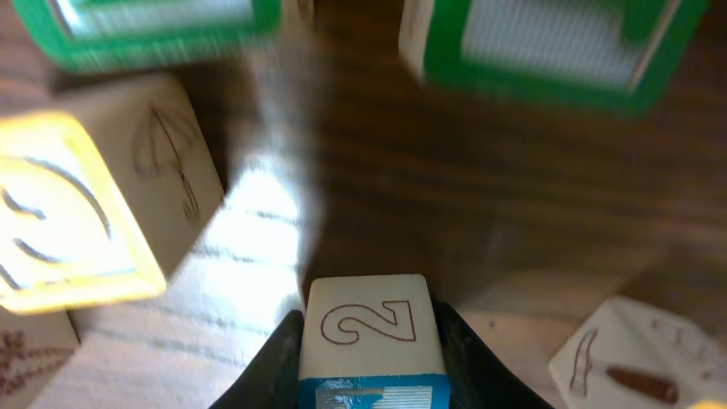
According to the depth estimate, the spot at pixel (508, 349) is eleven centimetres from the camera.
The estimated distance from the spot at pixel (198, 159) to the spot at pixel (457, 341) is six centimetres.
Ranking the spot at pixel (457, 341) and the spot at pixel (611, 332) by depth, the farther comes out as the spot at pixel (611, 332).
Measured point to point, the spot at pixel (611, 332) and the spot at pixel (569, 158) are five centimetres apart.
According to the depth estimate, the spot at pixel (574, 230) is nine centimetres from the camera.
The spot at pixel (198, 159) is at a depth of seven centimetres.
